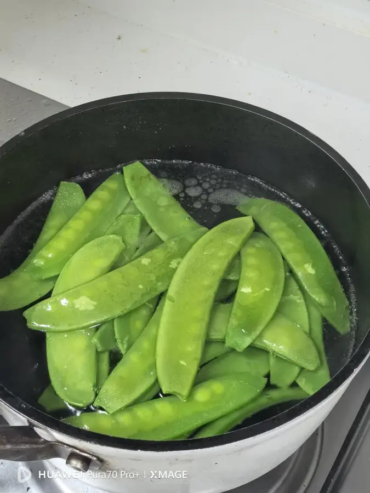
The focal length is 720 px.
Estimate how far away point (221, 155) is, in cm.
40.5
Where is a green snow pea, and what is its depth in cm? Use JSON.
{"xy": [175, 411], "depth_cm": 30.7}
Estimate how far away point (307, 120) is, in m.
0.44
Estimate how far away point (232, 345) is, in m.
0.32
